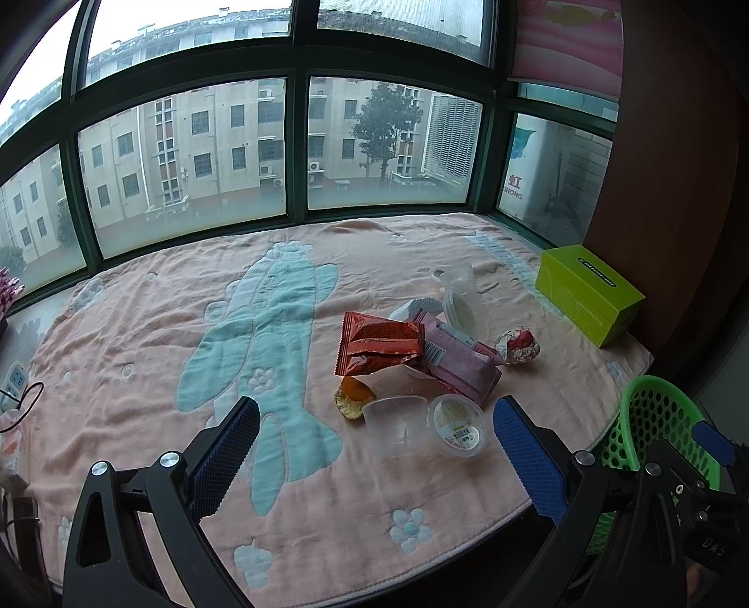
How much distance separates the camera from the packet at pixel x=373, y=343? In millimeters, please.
About 312 mm.
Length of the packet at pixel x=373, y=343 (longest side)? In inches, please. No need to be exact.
About 3 in.
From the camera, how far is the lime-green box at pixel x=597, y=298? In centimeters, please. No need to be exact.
About 39 cm.
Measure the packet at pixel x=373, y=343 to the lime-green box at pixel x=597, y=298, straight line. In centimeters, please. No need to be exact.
About 40 cm.
